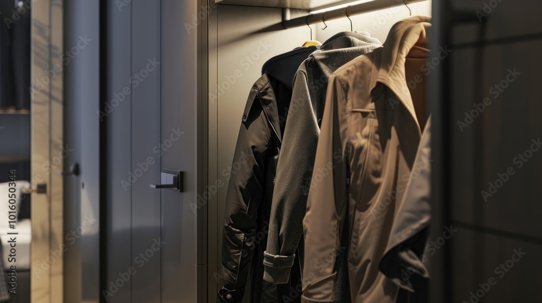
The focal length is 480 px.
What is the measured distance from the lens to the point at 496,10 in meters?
0.54

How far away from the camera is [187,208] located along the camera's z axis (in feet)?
6.27

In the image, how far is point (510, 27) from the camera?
53 centimetres

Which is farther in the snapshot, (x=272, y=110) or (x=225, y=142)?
(x=225, y=142)

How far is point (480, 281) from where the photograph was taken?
560mm

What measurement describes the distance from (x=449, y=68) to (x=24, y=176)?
3038 millimetres

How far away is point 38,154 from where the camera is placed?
3.24 meters

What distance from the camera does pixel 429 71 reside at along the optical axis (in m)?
0.60

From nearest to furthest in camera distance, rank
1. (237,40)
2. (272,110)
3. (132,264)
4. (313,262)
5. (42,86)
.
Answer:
(313,262)
(272,110)
(237,40)
(132,264)
(42,86)

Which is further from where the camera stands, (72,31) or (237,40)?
(72,31)

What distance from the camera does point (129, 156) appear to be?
2.61 meters

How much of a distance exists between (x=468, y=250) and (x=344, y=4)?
4.56ft

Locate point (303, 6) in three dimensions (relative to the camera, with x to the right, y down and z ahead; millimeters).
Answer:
(125, -563, 1849)

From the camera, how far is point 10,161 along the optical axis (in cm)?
292

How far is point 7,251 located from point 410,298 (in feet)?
8.72

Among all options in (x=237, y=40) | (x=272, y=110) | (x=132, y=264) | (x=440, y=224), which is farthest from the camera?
(x=132, y=264)

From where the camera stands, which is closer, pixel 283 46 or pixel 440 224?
pixel 440 224

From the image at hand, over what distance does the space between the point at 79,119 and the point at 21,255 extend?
941 millimetres

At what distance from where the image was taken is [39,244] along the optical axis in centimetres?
326

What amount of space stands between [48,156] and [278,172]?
2.43 metres

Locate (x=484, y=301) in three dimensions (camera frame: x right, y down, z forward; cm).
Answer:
(25, 17, 55)

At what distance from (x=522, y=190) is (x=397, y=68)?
67cm

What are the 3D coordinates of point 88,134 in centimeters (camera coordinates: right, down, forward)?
(-119, -11, 312)
